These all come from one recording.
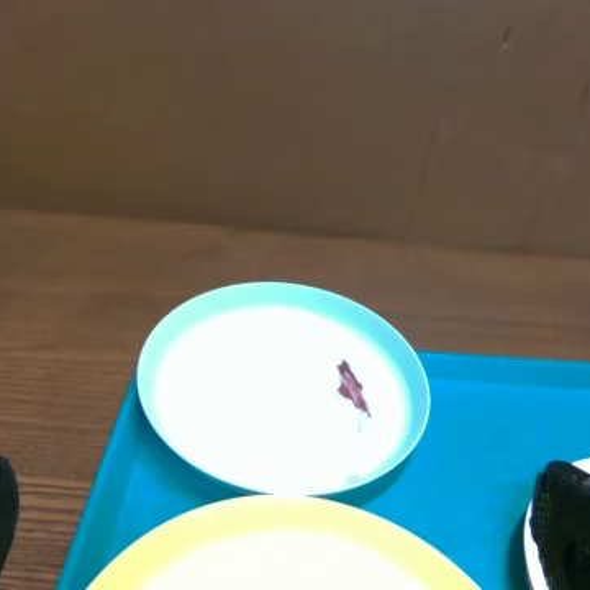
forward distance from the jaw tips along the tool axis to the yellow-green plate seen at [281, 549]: 105 mm
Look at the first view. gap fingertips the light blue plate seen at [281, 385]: 268 mm
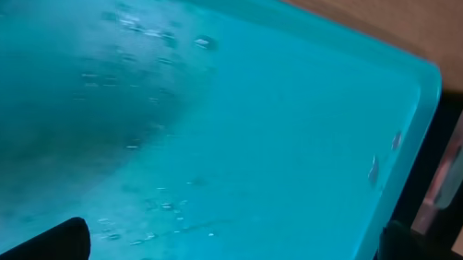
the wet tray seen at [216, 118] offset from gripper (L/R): 12 mm left
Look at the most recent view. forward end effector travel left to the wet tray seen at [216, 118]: 118 mm
